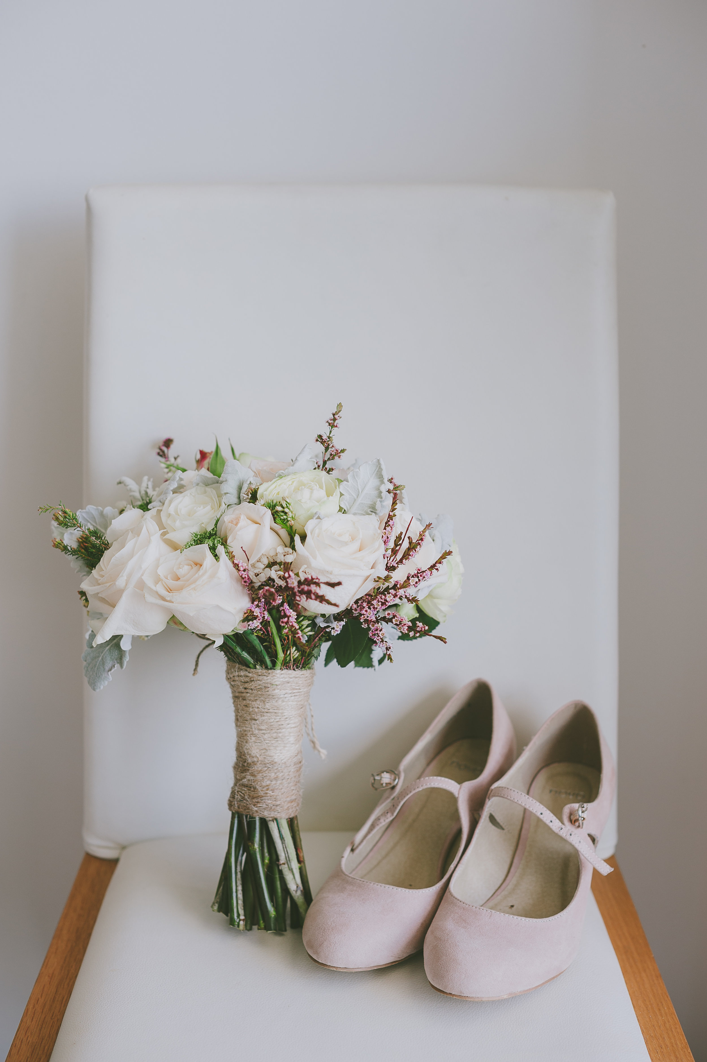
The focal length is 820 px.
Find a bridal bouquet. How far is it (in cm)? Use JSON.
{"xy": [262, 613], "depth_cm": 50.0}
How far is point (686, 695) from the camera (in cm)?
84.4
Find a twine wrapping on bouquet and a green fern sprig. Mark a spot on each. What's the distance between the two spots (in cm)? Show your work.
Twine wrapping on bouquet: pixel (268, 739), depth ≈ 56.3 cm
Green fern sprig: pixel (84, 540), depth ≈ 54.0 cm
Difference across the image ≈ 18.1 cm
Depth difference = 56.3 - 54.0 = 2.3 cm
Distance = sqrt(difference across the image^2 + depth difference^2) = sqrt(18.1^2 + 2.3^2) = 18.2 cm
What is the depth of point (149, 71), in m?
0.777
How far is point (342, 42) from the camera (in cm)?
77.8
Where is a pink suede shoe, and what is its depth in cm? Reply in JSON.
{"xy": [526, 867], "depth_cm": 64.1}
